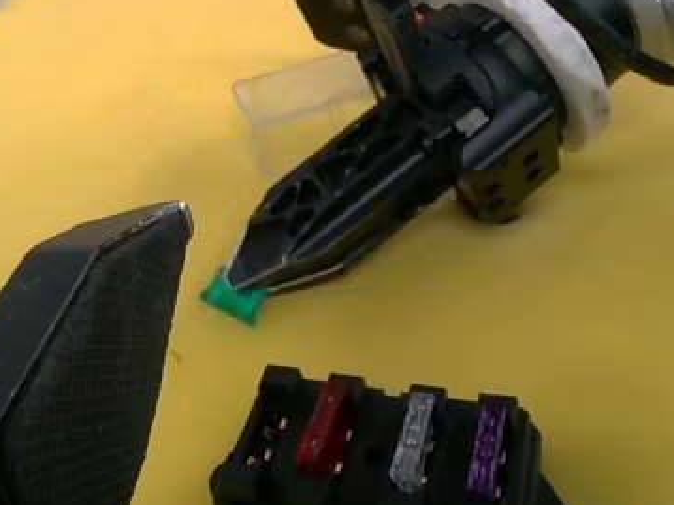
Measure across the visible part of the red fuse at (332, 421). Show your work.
Physical size ≈ 2.1 cm
Edge pixels: (311, 474), (350, 378)
Apparent size = √((350 - 311)² + (474 - 378)²) = 104 px
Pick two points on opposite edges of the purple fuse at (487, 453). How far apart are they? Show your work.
Physical size ≈ 2.1 cm
Edge pixels: (481, 498), (496, 396)
Apparent size = √((496 - 481)² + (498 - 396)²) = 103 px
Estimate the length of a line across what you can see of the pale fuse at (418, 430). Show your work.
Physical size ≈ 2.1 cm
Edge pixels: (403, 492), (428, 392)
Apparent size = √((428 - 403)² + (492 - 392)²) = 103 px
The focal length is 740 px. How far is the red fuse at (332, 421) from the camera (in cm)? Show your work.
Depth = focal length · physical size / apparent size = 740 · 2.1 / 104 = 14.9 cm
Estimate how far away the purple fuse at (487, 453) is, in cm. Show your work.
Depth = focal length · physical size / apparent size = 740 · 2.1 / 103 = 15.1 cm
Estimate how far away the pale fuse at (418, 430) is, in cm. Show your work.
Depth = focal length · physical size / apparent size = 740 · 2.1 / 103 = 15.1 cm
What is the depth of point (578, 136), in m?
0.226
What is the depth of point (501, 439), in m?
0.145
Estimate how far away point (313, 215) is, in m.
0.213
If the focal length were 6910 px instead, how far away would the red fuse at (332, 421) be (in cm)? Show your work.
Depth = focal length · physical size / apparent size = 6910 · 2.1 / 104 = 139.5 cm
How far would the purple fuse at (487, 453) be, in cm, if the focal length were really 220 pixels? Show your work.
Depth = focal length · physical size / apparent size = 220 · 2.1 / 103 = 4.5 cm
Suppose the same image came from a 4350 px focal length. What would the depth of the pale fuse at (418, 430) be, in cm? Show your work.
Depth = focal length · physical size / apparent size = 4350 · 2.1 / 103 = 88.7 cm
